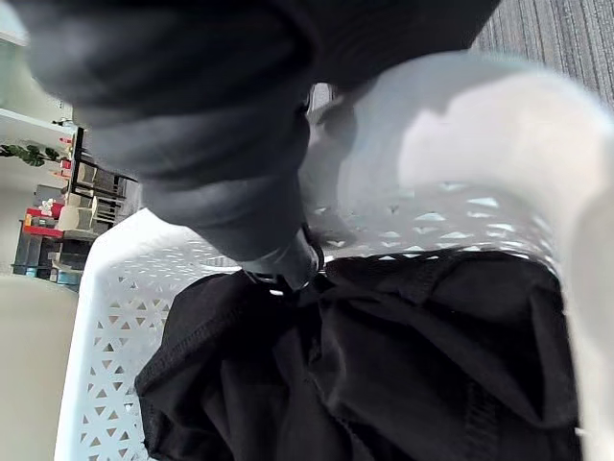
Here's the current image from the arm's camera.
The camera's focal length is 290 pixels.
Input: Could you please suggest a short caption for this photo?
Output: Gripper reaching into a laundry basket
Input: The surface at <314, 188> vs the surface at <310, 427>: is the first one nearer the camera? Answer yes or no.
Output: Yes
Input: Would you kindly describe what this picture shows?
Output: A dark, ribbed gripper reaches into a white perforated plastic basket holding crumpled black fabric, with a blurry room in the background.
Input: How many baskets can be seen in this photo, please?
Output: There is one basket.
